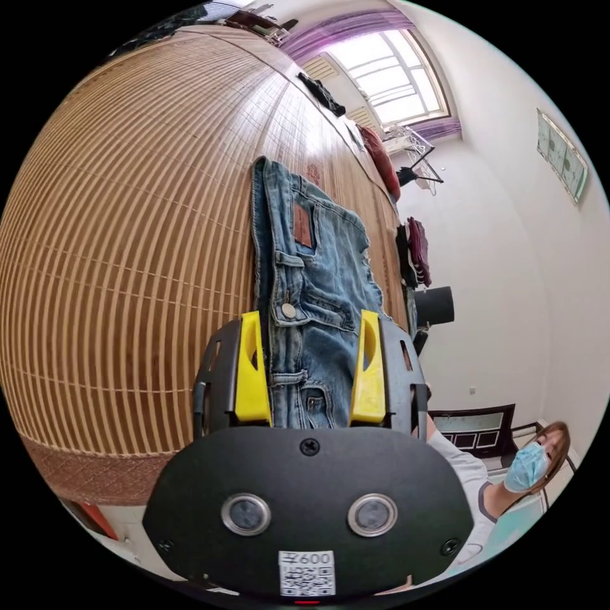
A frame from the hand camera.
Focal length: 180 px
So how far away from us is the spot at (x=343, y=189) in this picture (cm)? 58.8 centimeters.
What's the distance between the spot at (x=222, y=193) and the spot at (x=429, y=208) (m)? 4.619 meters.
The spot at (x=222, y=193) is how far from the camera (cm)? 21.8 centimeters.
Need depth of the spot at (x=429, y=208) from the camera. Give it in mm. 3112 millimeters.
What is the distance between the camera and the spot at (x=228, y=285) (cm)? 22.2 centimeters.
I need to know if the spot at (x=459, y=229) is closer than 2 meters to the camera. No.
